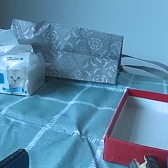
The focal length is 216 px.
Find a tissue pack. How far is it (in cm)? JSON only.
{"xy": [9, 75], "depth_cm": 39.2}
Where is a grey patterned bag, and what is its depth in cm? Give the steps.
Location: (78, 57)
Opposite edges: (66, 78), (75, 27)
Span in pixels = sqrt((75 - 66)**2 + (78 - 27)**2) = 52 px
True span ~ 12.2 cm
Depth = focal length * true span / span in pixels = 216 * 12.2 / 52 = 50.7 cm
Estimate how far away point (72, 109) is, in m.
0.371
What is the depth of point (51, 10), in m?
0.789
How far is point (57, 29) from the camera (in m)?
0.496
